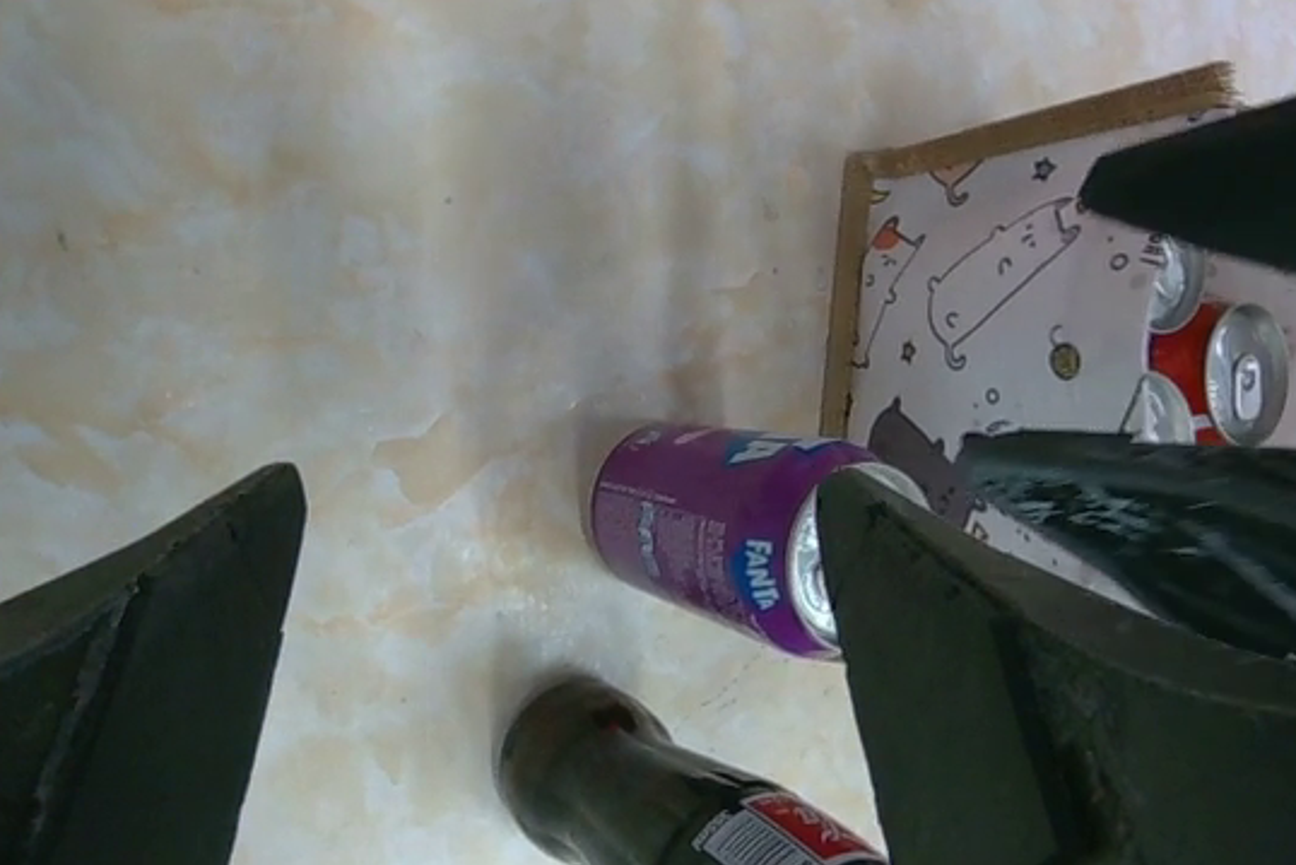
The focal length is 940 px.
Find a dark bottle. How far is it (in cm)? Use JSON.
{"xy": [699, 839], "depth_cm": 24.1}
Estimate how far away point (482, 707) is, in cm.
33.6
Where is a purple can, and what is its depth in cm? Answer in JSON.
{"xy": [723, 533], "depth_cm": 27.3}
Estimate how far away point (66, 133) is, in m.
0.28
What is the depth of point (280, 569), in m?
0.14
